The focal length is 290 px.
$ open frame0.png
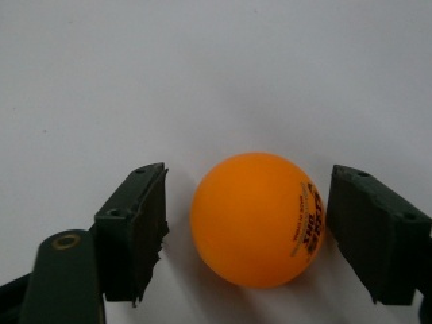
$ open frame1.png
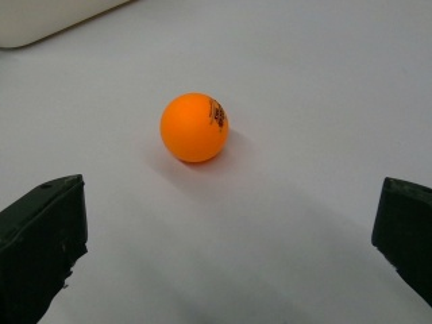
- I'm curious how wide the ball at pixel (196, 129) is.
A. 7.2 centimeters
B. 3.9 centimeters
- B
